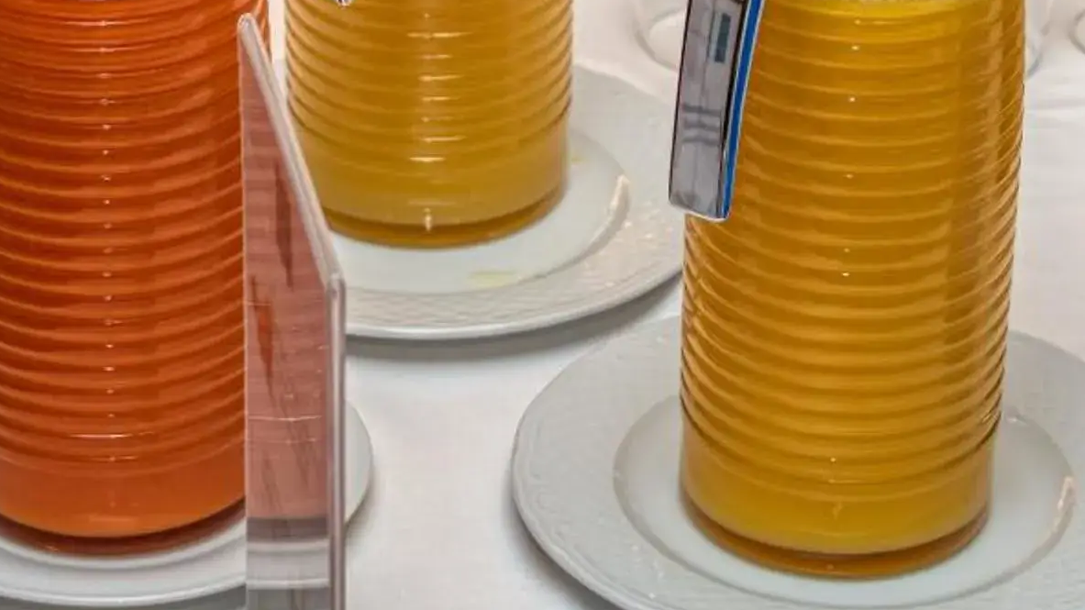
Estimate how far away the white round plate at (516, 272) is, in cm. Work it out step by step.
Edge pixels: (347, 333), (669, 110)
Physical size ≈ 13.8 cm
Size in pixels = √((669 - 347)² + (333 - 110)²) = 392 px
Focal length ≈ 3130 px
Depth = focal length · physical size / size in pixels = 3130 · 13.8 / 392 = 110.2 cm
